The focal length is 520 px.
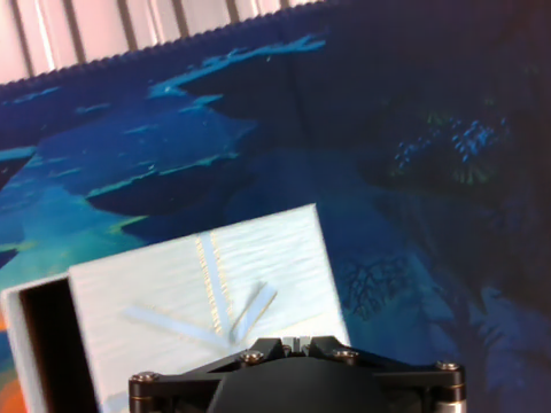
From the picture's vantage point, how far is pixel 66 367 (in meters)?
0.343

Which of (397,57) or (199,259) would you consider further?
(397,57)

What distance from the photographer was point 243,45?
1.323 ft

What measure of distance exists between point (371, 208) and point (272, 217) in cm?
10.0

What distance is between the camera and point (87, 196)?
0.398 metres

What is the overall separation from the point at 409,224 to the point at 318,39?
0.160m

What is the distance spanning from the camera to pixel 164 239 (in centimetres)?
39.7

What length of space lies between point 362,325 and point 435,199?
0.371 feet

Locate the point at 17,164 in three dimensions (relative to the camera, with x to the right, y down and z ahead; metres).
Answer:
(-0.192, -0.031, 0.399)

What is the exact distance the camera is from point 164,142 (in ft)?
1.313

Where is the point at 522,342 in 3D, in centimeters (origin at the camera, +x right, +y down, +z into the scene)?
(19.1, 10.5, 39.3)

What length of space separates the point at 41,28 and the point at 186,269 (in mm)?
231

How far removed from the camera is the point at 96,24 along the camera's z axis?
1.328ft

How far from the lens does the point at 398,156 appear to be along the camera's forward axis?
39.9 centimetres

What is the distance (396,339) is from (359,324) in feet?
0.100

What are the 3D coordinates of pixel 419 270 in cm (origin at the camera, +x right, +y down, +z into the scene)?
(11.1, 4.9, 39.5)

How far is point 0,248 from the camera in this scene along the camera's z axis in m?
0.397

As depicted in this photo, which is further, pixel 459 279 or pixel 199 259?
pixel 459 279

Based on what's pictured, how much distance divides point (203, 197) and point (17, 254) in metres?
0.143

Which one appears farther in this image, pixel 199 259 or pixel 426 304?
pixel 426 304

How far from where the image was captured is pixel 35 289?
0.339m
